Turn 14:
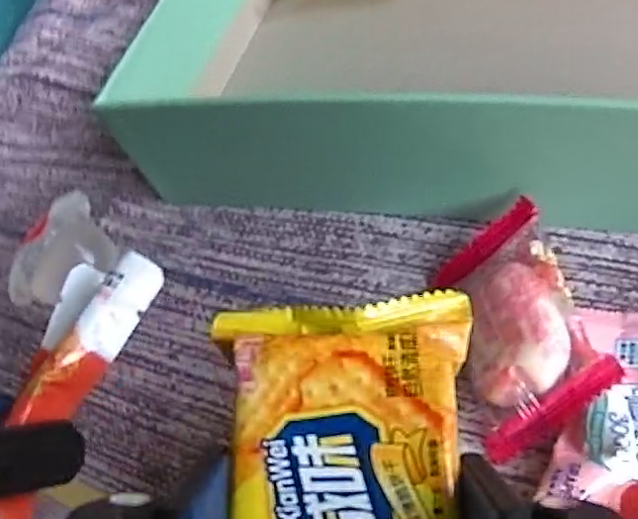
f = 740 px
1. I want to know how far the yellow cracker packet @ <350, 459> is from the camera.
13.7 cm.
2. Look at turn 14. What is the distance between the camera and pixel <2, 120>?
36.5 cm.
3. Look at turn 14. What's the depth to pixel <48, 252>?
25.0 cm.
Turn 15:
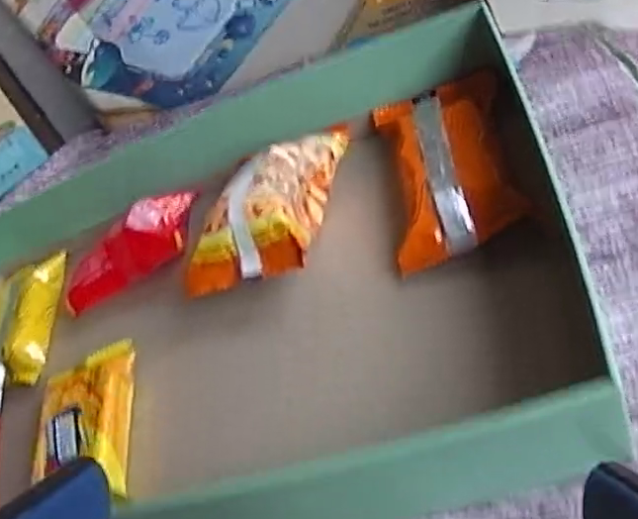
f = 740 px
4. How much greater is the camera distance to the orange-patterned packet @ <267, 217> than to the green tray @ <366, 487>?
10.2 cm.
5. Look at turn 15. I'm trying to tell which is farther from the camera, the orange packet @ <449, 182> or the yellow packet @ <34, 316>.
The yellow packet.
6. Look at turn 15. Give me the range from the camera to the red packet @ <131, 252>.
40.5 cm.
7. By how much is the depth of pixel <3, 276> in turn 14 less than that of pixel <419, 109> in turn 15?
7.5 cm.
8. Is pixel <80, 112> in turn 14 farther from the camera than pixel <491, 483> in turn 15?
Yes.
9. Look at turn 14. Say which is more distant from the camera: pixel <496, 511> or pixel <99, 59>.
Pixel <99, 59>.
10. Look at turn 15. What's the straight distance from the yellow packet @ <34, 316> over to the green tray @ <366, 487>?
27.9 cm.
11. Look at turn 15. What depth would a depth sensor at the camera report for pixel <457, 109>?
36.6 cm.
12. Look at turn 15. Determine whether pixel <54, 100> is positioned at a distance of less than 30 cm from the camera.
No.
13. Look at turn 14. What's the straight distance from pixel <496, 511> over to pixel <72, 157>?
28.2 cm.
